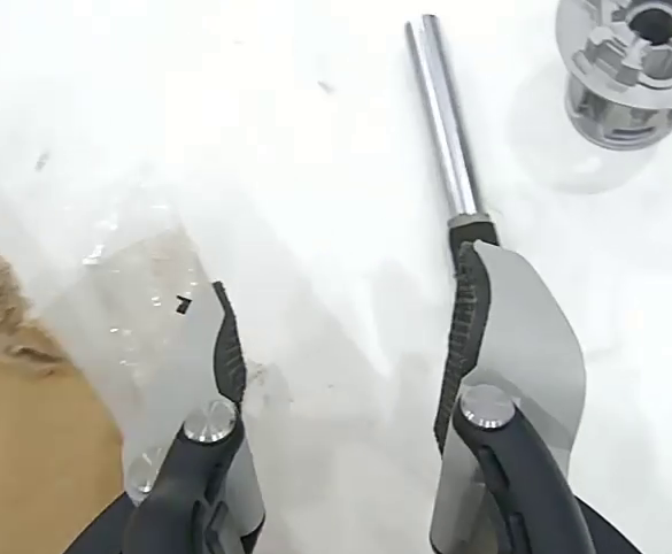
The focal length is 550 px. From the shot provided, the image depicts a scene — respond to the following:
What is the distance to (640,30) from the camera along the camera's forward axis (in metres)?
0.152

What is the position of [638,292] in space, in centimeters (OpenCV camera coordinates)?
(10.8, 0.6, 19.1)

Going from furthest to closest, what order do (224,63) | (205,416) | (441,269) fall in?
(224,63) > (441,269) > (205,416)

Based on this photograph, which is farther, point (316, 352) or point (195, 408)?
point (316, 352)

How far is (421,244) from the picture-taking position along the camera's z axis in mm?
223

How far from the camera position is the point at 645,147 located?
0.197 m

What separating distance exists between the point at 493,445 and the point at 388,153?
0.172m

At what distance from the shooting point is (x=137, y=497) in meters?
0.086

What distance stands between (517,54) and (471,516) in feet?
0.637

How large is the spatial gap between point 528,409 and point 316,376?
0.483ft

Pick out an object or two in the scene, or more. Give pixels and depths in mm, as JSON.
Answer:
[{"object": "thin steel rod", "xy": [443, 113], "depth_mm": 222}]

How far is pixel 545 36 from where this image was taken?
21.7 centimetres

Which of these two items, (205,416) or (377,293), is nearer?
(205,416)

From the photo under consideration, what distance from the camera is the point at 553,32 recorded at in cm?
21.5

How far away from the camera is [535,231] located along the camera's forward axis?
0.208 m

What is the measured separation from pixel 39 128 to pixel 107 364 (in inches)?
5.19

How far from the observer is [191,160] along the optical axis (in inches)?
10.48

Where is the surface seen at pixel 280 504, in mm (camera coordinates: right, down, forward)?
(-25, 93, 228)
